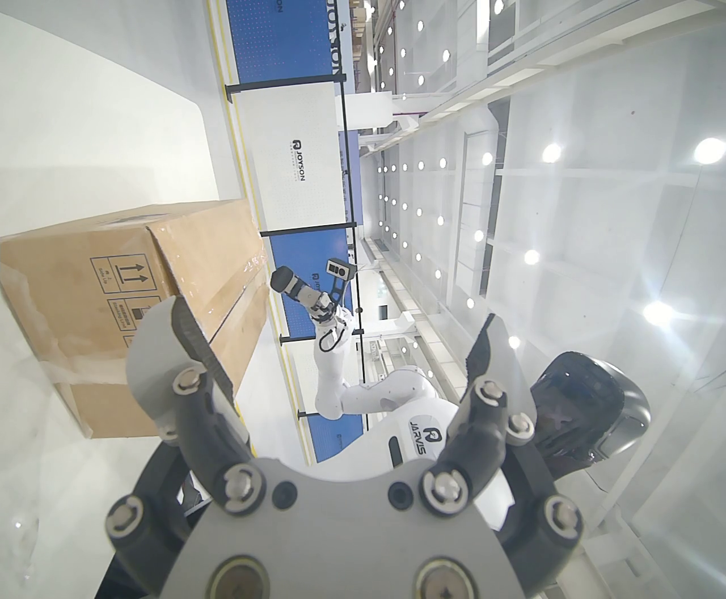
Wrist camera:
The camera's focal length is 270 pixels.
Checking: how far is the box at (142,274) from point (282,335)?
3.72m
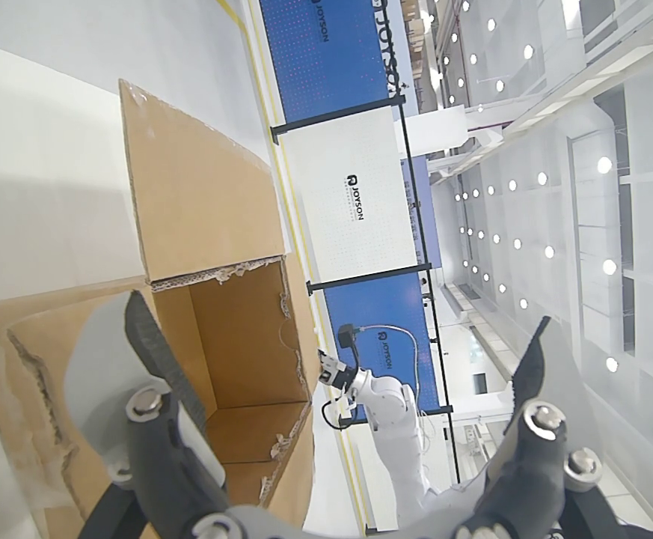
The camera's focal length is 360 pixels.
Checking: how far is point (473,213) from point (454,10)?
3.83m
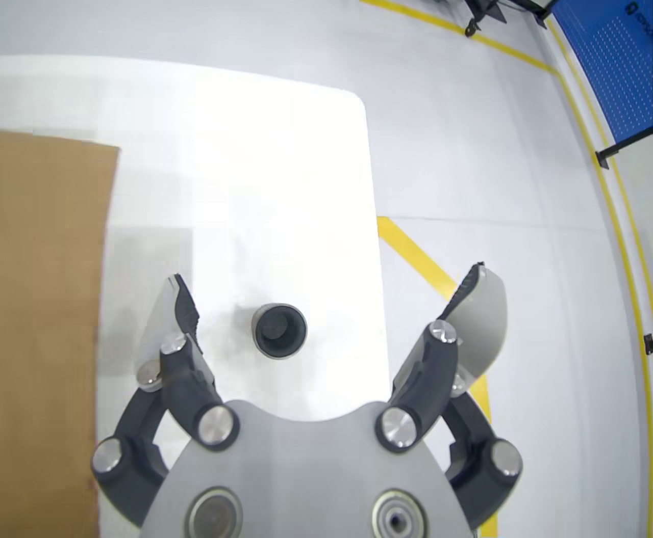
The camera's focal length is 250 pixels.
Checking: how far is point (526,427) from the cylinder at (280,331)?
1.40m
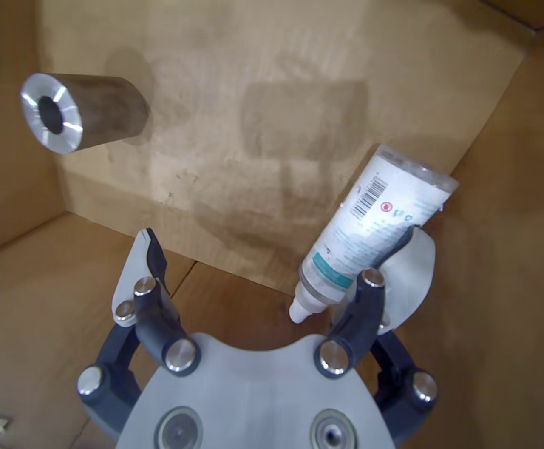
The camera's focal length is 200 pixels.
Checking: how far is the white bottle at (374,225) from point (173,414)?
0.11m
